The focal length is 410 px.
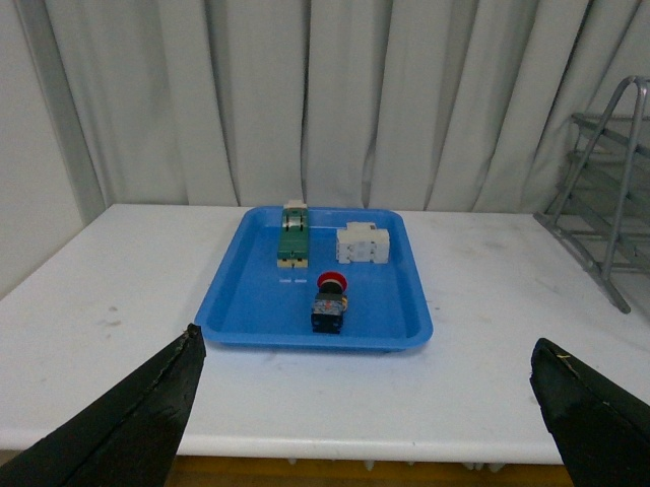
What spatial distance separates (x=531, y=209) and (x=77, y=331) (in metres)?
0.756

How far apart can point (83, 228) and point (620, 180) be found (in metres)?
0.846

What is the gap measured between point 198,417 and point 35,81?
21.22 inches

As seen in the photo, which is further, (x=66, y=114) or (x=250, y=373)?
(x=66, y=114)

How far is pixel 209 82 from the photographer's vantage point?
62.7cm

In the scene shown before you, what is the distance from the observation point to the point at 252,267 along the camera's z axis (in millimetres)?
600

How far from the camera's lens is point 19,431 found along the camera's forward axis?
14.50 inches

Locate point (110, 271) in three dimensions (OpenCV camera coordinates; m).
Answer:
(-0.312, 0.032, 0.587)

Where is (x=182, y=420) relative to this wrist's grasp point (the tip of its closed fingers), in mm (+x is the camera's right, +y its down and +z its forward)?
(-41, 17, -12)

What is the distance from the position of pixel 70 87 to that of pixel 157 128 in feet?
0.466

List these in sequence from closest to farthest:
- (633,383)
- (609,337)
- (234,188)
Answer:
(633,383), (609,337), (234,188)

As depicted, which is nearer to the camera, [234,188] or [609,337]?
[609,337]

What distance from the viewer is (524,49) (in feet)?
1.977

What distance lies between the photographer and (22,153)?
56.1cm

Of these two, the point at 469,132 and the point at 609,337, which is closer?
the point at 609,337

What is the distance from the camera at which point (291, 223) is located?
0.639 metres

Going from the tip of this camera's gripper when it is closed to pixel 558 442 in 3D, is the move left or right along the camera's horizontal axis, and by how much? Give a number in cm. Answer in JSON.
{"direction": "right", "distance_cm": 4.3}

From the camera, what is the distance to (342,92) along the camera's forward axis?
63.6 centimetres

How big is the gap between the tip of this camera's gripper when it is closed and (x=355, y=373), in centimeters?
35.1

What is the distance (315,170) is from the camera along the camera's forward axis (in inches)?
28.00

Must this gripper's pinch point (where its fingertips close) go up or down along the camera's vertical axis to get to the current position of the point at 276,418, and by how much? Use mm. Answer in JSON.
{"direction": "down", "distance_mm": 140}

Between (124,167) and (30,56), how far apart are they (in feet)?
0.669

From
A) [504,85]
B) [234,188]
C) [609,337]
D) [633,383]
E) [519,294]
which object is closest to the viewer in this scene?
[633,383]

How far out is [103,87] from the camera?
2.093 feet

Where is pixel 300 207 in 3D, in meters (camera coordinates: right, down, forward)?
(-0.040, -0.068, 0.662)

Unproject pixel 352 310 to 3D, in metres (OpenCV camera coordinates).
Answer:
(0.036, 0.079, 0.521)

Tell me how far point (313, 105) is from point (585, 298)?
0.487 meters
